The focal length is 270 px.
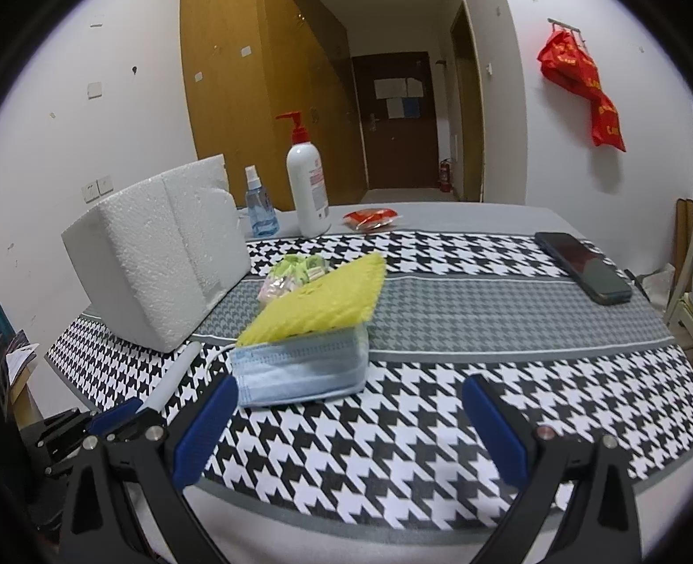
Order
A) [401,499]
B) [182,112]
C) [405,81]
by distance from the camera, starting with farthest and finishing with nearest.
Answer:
[405,81]
[182,112]
[401,499]

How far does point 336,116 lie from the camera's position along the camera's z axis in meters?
2.315

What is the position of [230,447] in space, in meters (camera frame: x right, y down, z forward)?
(-0.076, 0.106, 0.140)

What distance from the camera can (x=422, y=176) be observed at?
11.677 ft

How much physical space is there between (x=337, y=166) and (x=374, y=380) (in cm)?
249.9

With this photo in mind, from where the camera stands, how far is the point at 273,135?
1.283 metres

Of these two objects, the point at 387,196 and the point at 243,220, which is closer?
the point at 243,220

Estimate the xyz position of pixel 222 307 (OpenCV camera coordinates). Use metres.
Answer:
(-0.142, 0.027, 0.286)

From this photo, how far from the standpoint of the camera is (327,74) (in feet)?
6.627

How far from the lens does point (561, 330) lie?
17.9 centimetres

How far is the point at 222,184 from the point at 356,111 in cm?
361.4

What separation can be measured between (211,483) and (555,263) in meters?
0.408

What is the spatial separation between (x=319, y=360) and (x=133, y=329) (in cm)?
21.5

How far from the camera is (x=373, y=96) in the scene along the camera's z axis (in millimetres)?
3079

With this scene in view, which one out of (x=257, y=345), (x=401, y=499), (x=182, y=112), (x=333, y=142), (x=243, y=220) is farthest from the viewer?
(x=333, y=142)

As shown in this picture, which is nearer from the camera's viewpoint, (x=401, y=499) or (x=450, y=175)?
(x=401, y=499)

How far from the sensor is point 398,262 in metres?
0.315

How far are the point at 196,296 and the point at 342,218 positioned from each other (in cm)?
29.4

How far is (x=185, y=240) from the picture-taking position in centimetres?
23.7

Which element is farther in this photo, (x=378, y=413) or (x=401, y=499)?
(x=378, y=413)

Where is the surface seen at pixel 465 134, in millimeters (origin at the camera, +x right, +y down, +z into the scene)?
(1162, -1472, 2207)

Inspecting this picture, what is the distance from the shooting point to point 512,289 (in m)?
0.239

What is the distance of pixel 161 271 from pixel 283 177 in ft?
4.452
